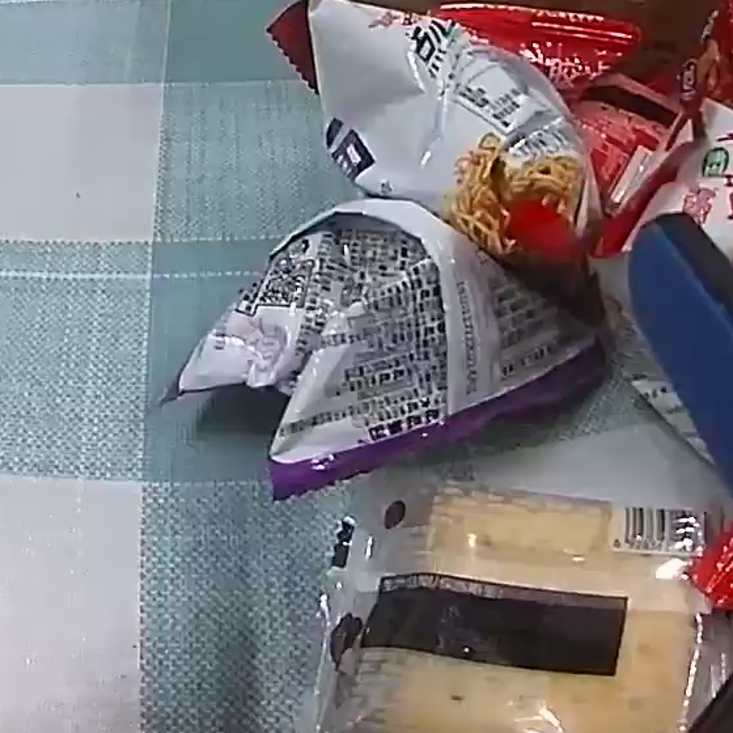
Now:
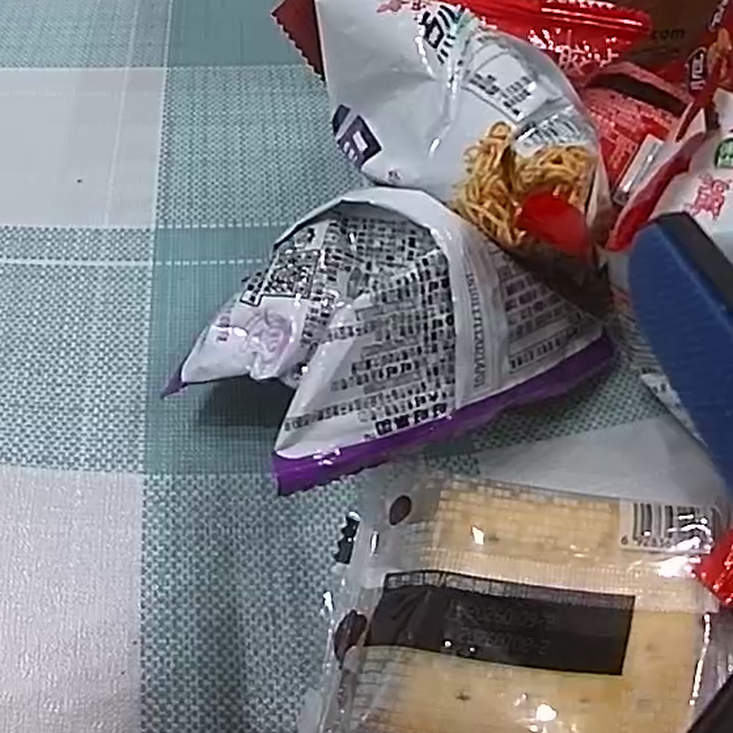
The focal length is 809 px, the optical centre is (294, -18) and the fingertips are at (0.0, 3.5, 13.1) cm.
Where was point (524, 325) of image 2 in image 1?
[515, 332]
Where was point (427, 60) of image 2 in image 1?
[418, 74]
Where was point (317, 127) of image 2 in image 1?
[311, 141]
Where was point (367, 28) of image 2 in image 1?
[359, 43]
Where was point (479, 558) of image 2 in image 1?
[473, 561]
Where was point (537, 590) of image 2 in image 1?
[530, 592]
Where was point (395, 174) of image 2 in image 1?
[388, 186]
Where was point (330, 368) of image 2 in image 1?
[324, 375]
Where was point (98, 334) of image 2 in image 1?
[97, 345]
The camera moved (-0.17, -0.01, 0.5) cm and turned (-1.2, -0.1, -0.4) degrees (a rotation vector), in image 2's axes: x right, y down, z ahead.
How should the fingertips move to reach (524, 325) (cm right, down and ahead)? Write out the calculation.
In image 1: (515, 332)
Lens distortion: too large to triangulate
Estimated depth: about 18.3 cm
Right of the camera: about 5.7 cm
Down from the camera: about 8.6 cm
Offset = (right, down, depth) - fingertips = (5.7, 8.6, 18.3) - (0.0, 3.5, 13.1) = (5.7, 5.1, 5.2) cm
Between the fingers? no
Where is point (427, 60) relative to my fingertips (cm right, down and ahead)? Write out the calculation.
In image 1: (418, 74)
Lens distortion: small
Corrected for the turn = (418, 74) rotated by (1.2, 0.1, 0.4) degrees = (419, 58)
Parallax in x = 419 - 427 = -8 px, too small to triangulate
Estimated depth: about 21.5 cm
Right of the camera = (x - centre x) * depth / focal length = (427 - 294) * 21.5 / 809 = 3.5 cm
Down from the camera = (y - centre y) * depth / focal length = (60 - (-18)) * 21.5 / 809 = 2.1 cm
Offset = (right, down, depth) - fingertips = (3.5, 2.1, 21.5) - (0.0, 3.5, 13.1) = (3.5, -1.4, 8.4) cm
Between the fingers? no
